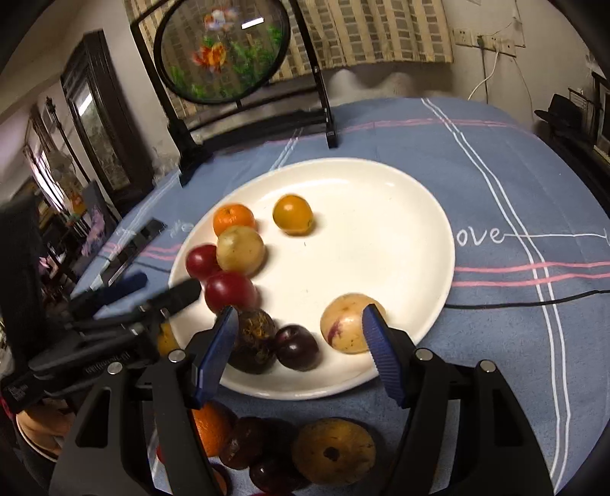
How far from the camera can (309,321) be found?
168 millimetres

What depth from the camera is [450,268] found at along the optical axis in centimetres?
12.9

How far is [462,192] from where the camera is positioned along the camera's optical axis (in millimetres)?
205

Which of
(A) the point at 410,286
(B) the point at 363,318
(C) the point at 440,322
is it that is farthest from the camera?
(A) the point at 410,286

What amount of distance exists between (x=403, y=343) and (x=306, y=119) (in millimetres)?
441

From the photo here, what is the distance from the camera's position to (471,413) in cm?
4.8

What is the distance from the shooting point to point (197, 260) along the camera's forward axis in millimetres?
199

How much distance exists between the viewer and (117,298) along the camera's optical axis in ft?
0.517

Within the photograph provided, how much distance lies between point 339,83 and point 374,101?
1.660 ft

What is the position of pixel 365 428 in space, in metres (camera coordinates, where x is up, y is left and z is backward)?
(-0.107, -0.038, -0.106)

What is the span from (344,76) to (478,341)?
1061 millimetres

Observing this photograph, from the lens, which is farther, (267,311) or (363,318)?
(267,311)

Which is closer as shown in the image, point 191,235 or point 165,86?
point 191,235

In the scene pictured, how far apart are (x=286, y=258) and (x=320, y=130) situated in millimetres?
355

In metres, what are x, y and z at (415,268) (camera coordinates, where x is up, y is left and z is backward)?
(-0.015, -0.086, -0.163)

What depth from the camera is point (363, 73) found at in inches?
30.41

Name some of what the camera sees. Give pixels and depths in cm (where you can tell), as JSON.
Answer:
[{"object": "dark rough-skinned fruit", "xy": [254, 340], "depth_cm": 13.5}, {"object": "large yellow-brown fruit", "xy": [334, 450]}, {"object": "dark plum", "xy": [297, 347], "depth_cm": 12.7}, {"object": "white plate", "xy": [427, 237], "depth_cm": 16.7}]

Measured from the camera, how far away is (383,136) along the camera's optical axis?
1.108 feet
